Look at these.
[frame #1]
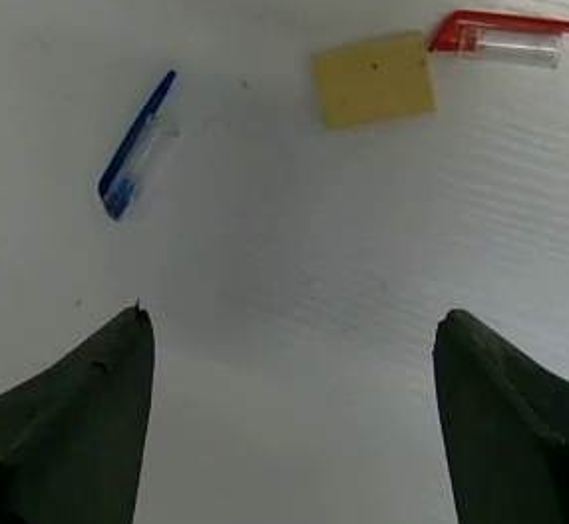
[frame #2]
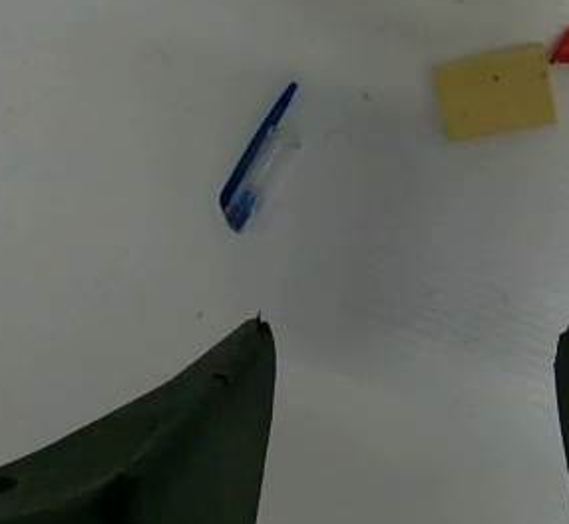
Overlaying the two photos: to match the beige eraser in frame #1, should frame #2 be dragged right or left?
Left
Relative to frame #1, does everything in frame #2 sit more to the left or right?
Right
